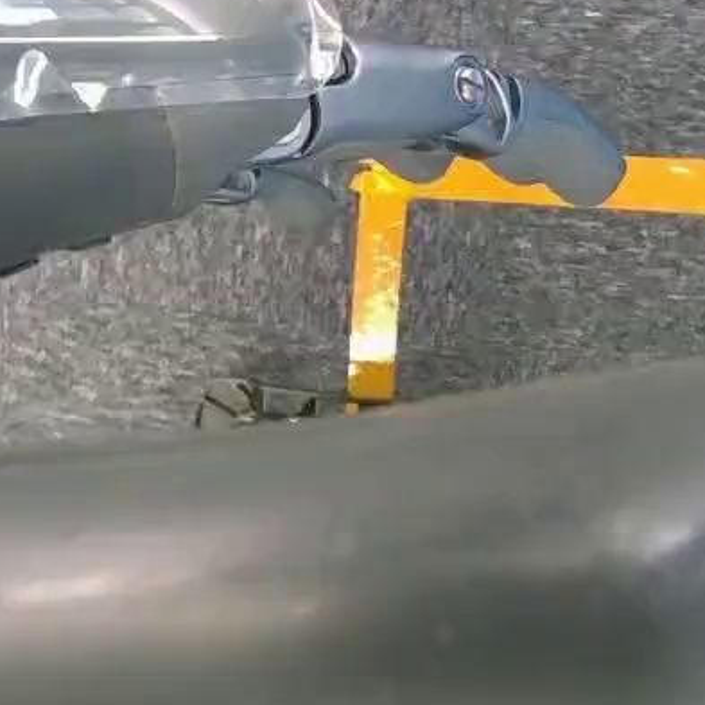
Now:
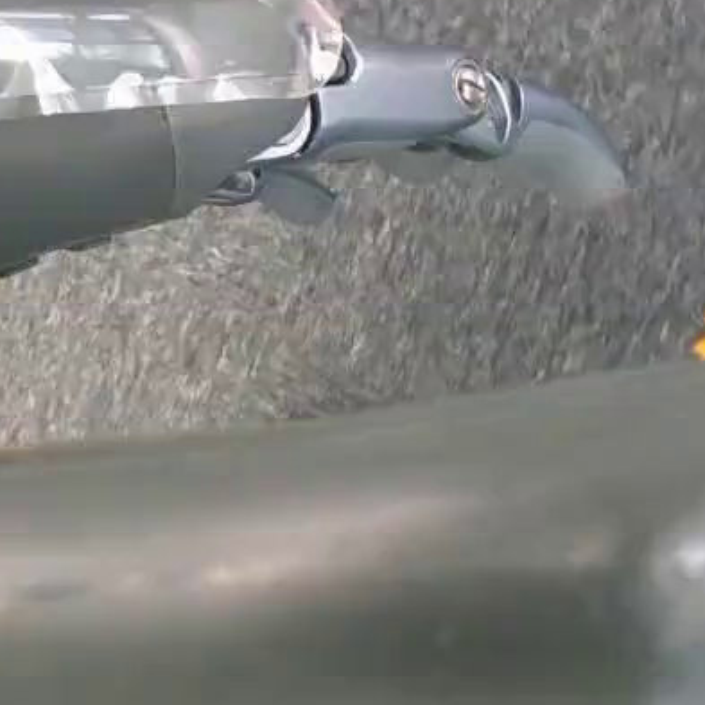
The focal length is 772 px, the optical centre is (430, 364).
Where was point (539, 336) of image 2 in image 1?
[420, 253]
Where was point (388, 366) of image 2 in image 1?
[290, 324]
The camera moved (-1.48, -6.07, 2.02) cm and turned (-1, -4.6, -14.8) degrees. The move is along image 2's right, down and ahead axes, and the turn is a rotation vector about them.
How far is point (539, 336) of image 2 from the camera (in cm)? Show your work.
Match in image 1: (420, 253)
Lens distortion: small
With the camera's turn undone = (420, 253) rotated by (1, 4.6, 14.8) degrees = (512, 248)
Disparity in y = 248 − 336 = -88 px
Pixels from centre = 248 − 364 = -116 px
Depth = (focal length × move down − pixels from centre × move ahead) / disparity = (772 × (-6.07) − (-116) × 2.02) / (-88) = (-4686.04 − (-234.32)) / (-88) = -4451.72 / (-88) = 50.6 cm
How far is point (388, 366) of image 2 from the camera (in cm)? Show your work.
Match in image 1: (290, 324)
Lens distortion: small
With the camera's turn undone = (290, 324) rotated by (1, 4.6, 14.8) degrees = (369, 285)
Disparity in y = 285 − 366 = -81 px
Pixels from centre = 285 − 364 = -79 px
Depth = (focal length × move down − pixels from centre × move ahead) / disparity = (772 × (-6.07) − (-79) × 2.02) / (-81) = (-4686.04 − (-159.58)) / (-81) = -4526.46 / (-81) = 55.9 cm
